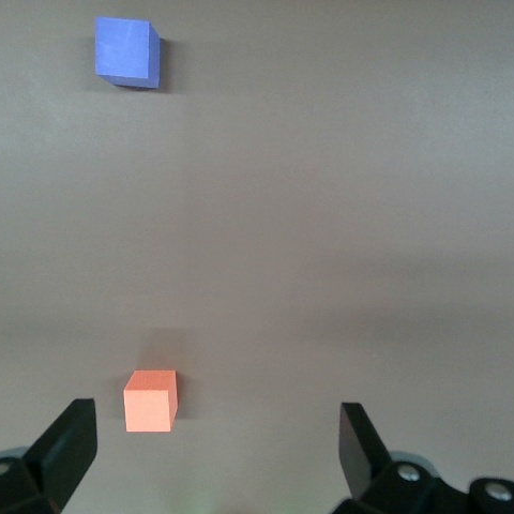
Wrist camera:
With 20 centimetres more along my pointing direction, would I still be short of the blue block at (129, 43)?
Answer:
Yes.
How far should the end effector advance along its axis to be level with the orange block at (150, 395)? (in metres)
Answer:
Approximately 0.376 metres.
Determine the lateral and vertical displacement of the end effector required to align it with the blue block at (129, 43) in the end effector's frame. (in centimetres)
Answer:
Left: 12.0 centimetres, up: 26.4 centimetres.
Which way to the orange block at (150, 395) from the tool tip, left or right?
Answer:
Left.
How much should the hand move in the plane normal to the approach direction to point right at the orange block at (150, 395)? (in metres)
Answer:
Left: 0.118 metres, down: 0.169 metres.
